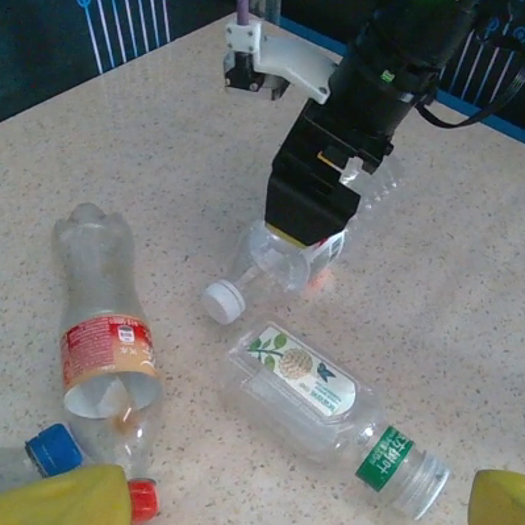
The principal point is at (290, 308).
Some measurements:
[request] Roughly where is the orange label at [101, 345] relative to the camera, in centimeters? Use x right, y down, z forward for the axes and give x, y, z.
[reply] (-12.1, 2.4, 32.7)
